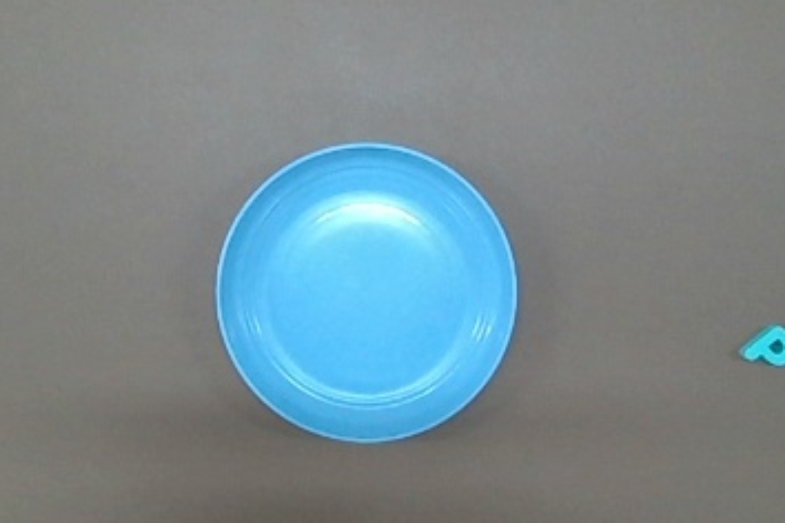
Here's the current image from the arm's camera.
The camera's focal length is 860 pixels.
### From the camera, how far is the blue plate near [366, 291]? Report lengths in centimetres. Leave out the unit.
58.3

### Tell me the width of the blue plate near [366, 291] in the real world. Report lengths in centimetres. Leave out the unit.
19.8

